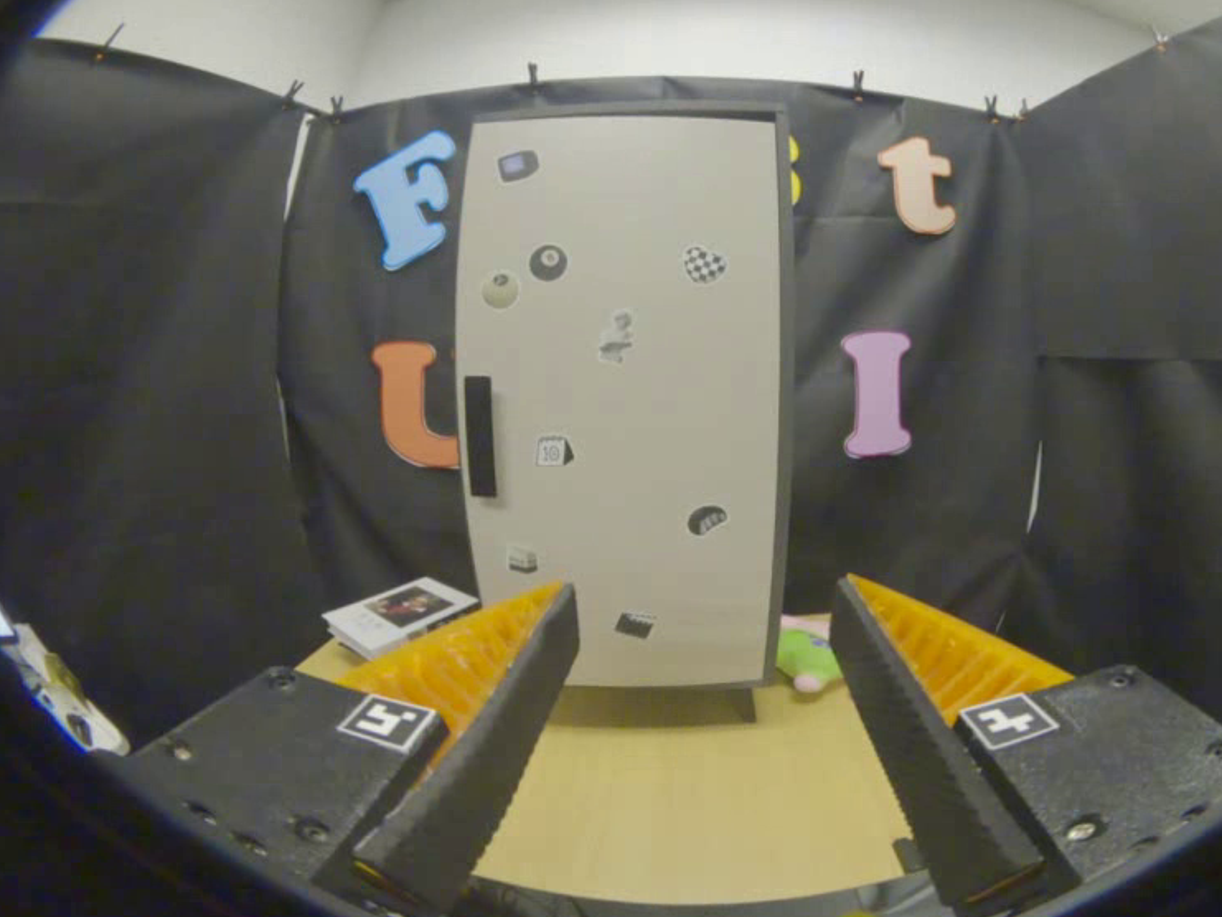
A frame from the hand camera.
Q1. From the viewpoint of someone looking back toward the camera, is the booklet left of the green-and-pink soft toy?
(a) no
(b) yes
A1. (a) no

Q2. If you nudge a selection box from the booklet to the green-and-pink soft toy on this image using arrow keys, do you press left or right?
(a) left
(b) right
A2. (b) right

